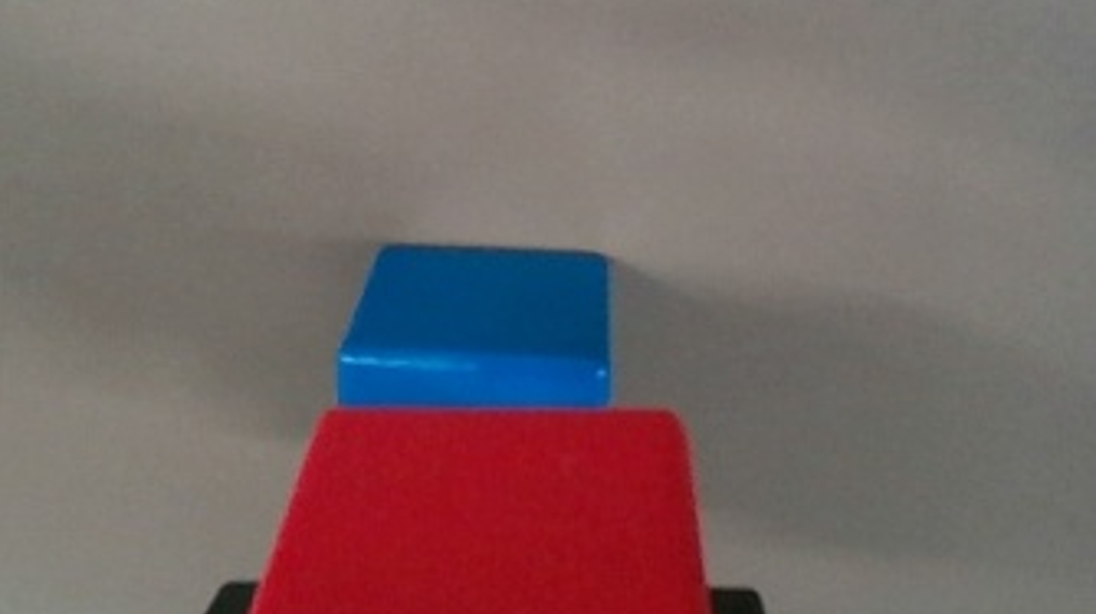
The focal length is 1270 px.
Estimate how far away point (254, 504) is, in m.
0.298
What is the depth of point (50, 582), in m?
0.308
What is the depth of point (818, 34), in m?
0.254
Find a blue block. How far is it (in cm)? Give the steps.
Location: (461, 323)
Endpoints: (352, 326), (608, 326)
Span in pixels = 608 - 352 = 256 px
Actual span ~ 4.9 cm
Depth = focal length * actual span / span in pixels = 1270 * 4.9 / 256 = 24.3 cm
